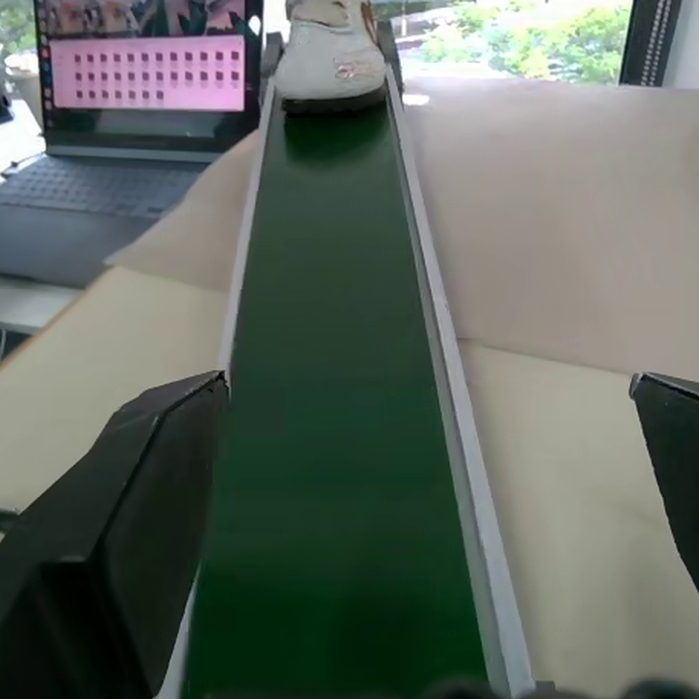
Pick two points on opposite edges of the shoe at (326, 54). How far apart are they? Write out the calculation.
Actual span: about 6.7 cm
Opposite edges: (283, 54), (381, 54)
Span in the image = 381 - 283 = 98 px
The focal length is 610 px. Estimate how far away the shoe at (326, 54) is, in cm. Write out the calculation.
Distance = focal length * actual span / span in the image = 610 * 6.7 / 98 = 41.7 cm
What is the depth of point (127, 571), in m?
0.064
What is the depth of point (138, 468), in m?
0.068
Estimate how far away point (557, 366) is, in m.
0.289
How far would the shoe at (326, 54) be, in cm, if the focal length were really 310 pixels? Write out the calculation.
Distance = focal length * actual span / span in the image = 310 * 6.7 / 98 = 21.2 cm
